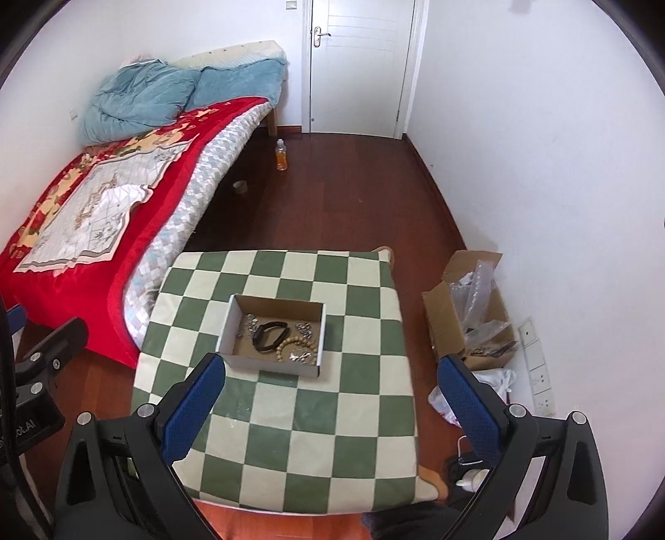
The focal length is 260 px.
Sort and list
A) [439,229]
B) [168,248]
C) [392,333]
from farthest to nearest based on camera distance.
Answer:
1. [439,229]
2. [168,248]
3. [392,333]

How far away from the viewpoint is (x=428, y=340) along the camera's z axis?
94.2 cm

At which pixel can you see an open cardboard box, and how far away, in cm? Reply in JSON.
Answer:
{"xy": [225, 332], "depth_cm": 41.5}

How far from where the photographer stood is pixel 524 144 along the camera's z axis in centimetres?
62.0

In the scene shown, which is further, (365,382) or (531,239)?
(531,239)

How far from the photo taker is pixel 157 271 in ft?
1.832

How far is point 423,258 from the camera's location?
3.902 feet

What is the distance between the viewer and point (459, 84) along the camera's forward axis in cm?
95.8

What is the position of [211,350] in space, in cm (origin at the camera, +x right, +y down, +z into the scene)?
(-23.0, 13.1, 44.8)

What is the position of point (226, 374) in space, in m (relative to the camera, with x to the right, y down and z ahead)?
(-0.190, 0.169, 0.423)

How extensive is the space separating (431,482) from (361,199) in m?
1.386

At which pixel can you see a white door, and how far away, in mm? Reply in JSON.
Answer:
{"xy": [357, 62], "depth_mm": 1442}

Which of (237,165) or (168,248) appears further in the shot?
(237,165)

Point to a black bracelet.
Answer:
[271, 336]

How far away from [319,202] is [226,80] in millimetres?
1250

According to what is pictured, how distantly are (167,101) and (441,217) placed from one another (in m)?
1.949

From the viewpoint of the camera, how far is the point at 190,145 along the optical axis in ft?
2.842

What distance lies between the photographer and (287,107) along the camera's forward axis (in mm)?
1788

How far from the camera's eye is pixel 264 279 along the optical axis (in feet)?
1.804

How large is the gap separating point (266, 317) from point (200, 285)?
185 mm

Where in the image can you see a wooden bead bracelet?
[291, 345]
